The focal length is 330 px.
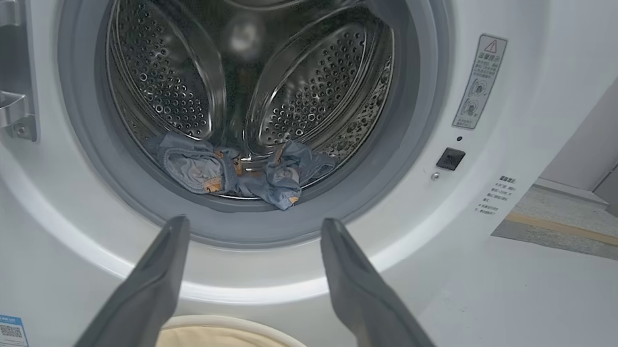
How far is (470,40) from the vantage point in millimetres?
297

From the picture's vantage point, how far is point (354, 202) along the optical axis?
1.223 ft

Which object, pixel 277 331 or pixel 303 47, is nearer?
pixel 277 331

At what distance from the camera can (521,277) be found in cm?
115.4

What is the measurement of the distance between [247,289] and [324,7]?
47.6 cm

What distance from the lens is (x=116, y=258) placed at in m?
0.36

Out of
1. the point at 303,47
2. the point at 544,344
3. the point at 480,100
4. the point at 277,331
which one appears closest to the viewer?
the point at 480,100

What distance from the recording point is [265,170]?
468mm

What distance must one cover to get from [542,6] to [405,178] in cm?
18.2

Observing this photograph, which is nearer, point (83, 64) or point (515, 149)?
point (83, 64)

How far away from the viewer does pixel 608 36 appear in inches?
11.72

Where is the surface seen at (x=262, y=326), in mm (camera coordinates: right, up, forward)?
(-60, -203, 422)

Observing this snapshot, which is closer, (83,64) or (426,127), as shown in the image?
(83,64)

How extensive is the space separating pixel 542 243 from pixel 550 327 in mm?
536

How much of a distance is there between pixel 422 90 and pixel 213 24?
40.8cm

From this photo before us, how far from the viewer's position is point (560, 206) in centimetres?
159.1

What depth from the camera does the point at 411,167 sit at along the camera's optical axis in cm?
36.3

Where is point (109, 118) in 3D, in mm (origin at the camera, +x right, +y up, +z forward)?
(-189, 53, 293)

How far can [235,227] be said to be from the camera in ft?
1.27

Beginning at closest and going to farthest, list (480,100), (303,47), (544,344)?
(480,100) < (303,47) < (544,344)

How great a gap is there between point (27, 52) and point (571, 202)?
6.818 ft

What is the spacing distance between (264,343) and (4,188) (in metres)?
0.35

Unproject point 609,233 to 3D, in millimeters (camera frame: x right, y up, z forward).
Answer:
(1297, -261, 1528)
